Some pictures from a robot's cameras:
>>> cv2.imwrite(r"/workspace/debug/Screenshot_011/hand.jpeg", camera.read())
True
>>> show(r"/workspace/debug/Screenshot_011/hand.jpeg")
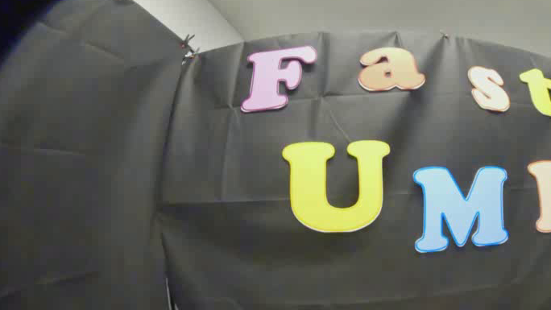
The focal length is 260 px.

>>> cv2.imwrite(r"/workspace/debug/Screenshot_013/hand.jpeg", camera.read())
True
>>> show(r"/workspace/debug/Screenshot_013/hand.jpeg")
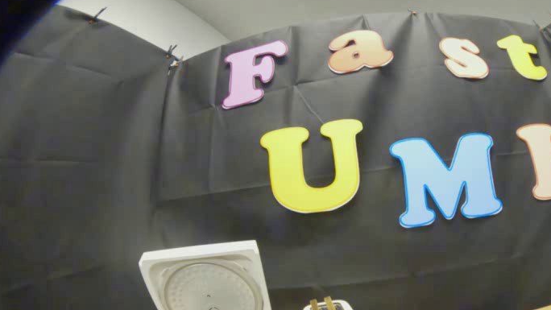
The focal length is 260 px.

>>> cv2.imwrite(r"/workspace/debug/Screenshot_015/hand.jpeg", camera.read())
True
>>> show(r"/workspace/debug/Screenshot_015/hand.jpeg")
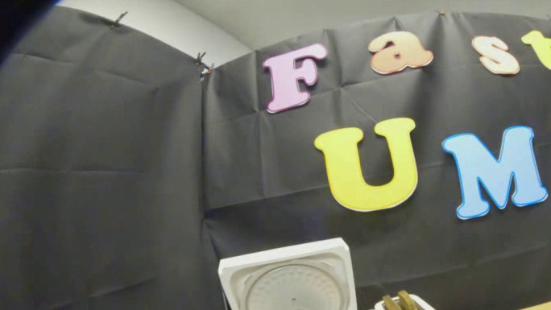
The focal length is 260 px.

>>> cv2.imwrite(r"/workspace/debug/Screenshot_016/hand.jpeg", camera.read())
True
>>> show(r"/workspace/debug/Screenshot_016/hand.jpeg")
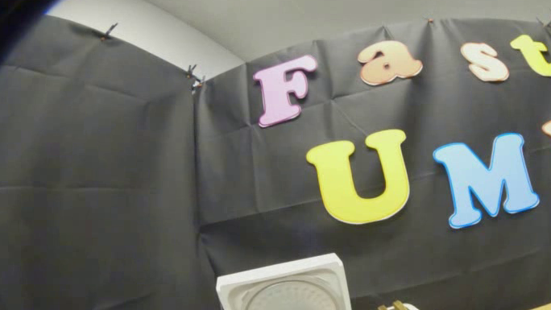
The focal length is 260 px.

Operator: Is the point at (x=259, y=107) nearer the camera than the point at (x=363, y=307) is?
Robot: nope
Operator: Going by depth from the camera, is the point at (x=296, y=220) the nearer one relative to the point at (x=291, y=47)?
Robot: yep
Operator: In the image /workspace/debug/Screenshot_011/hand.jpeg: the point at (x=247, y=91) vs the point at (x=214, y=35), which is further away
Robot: the point at (x=214, y=35)
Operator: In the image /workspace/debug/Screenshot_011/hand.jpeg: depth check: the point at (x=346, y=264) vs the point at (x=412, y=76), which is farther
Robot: the point at (x=412, y=76)
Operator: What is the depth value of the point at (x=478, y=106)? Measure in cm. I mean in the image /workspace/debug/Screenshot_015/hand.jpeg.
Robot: 71.9 cm
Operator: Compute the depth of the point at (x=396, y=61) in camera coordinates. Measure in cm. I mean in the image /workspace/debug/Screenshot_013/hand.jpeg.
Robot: 88.5 cm
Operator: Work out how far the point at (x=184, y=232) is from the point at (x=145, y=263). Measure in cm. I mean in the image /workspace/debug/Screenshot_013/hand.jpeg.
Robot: 59.1 cm
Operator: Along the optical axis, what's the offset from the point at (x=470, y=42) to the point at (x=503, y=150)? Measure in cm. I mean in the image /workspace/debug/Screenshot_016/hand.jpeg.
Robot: -18.7 cm
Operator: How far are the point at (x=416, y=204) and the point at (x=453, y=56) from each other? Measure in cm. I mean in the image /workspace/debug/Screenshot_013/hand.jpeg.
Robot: 72.2 cm
